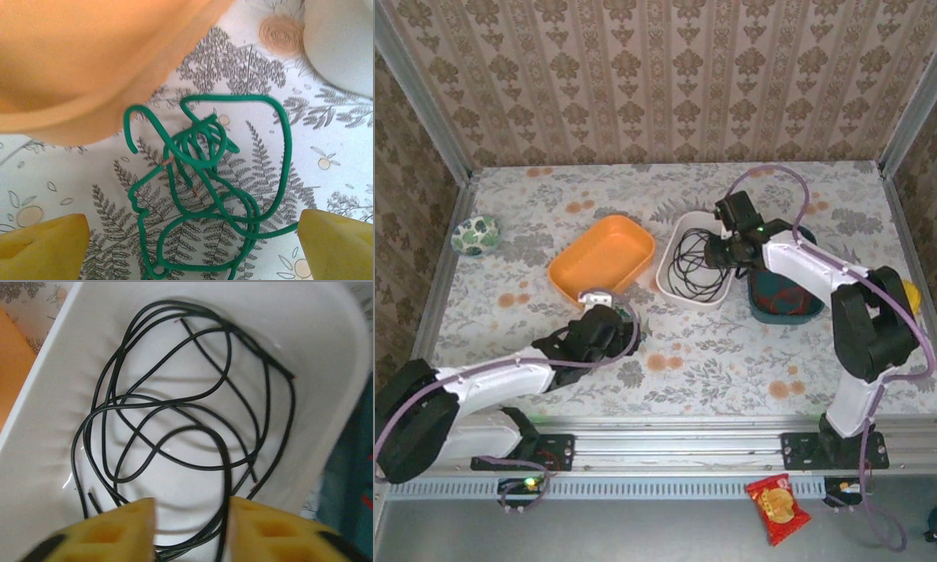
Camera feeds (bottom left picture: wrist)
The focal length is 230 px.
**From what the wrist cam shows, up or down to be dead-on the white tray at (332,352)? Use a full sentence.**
Pointing the TCP at the white tray at (332,352) means moving it in the image up.

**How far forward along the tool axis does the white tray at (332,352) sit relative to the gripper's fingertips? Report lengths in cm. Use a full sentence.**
The white tray at (332,352) lies ahead of the gripper tips, along the gripper axis, by 5.2 cm.

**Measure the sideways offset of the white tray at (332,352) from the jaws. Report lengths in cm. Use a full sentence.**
The left-right offset of the white tray at (332,352) with respect to the end effector is 7.5 cm right.

